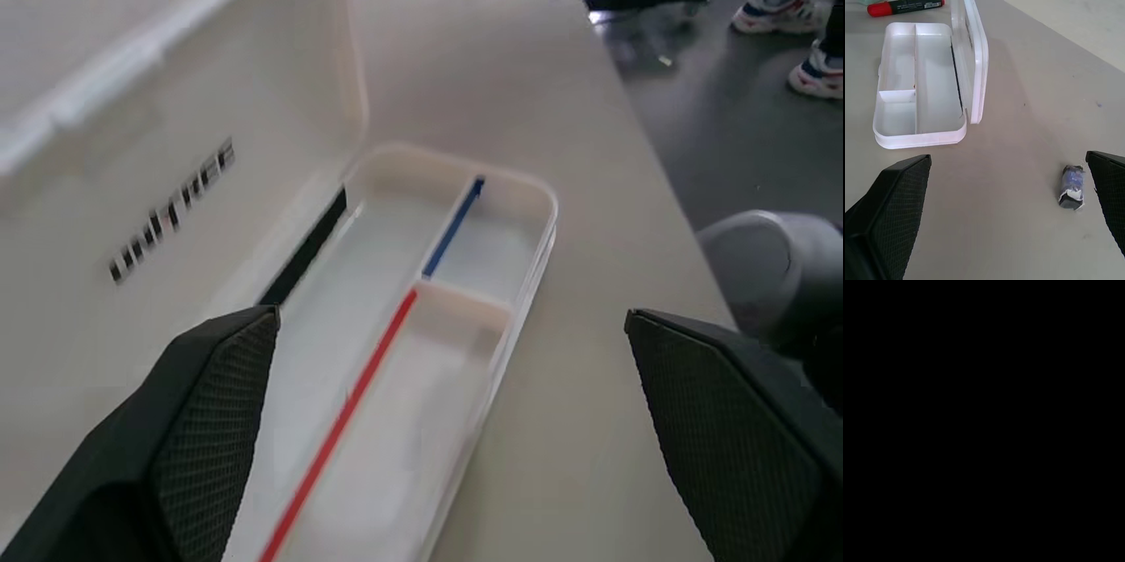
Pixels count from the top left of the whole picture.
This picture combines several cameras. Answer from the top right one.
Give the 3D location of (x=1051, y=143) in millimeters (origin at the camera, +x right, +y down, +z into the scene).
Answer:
(71, 4, 242)

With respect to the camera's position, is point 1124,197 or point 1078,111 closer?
point 1124,197

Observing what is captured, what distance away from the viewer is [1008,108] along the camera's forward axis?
267 mm

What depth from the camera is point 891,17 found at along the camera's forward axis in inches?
14.27

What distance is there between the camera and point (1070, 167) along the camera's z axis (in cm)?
21.0

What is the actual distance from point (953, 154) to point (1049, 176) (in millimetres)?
94

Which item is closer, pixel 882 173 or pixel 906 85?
pixel 882 173

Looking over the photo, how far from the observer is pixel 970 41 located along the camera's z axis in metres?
0.171

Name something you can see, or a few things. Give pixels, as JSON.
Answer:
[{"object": "red marker", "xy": [905, 7]}]

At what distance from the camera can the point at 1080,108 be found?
28.0 cm

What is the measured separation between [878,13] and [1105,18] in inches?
16.79

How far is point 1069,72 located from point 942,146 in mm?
218

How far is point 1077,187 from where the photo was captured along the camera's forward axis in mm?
193

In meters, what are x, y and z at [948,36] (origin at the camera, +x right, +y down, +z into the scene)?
(-0.052, -0.147, 0.327)

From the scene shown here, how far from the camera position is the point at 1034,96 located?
28.4cm

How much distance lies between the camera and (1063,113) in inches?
10.74

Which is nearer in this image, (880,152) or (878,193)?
(878,193)

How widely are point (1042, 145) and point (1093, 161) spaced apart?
5.65 inches
